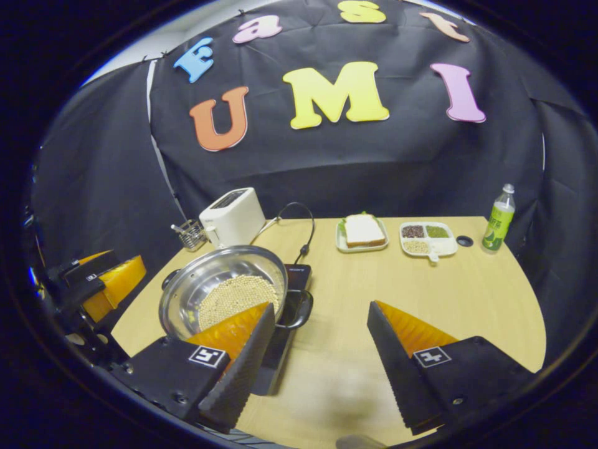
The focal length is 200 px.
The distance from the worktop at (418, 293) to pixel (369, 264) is 15.7 cm.
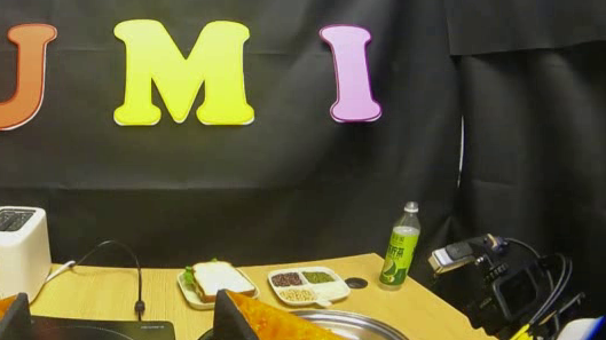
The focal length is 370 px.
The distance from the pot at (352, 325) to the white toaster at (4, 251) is 55.5 cm.
